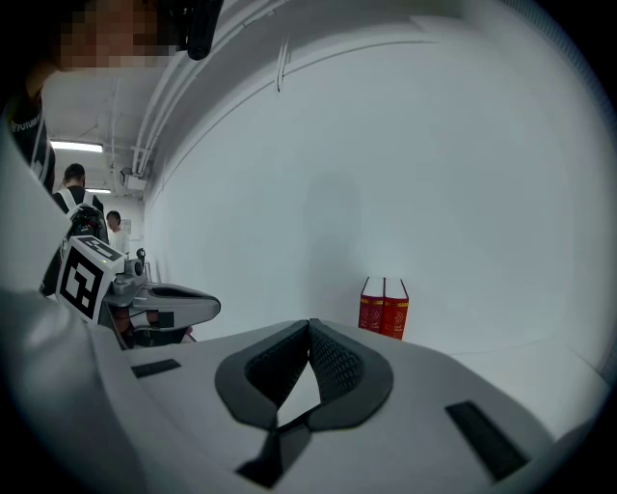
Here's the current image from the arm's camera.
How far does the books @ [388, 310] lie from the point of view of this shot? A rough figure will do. Maybe 10 in.
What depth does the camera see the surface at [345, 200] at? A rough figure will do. About 18 in.
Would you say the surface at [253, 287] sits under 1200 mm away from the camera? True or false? True
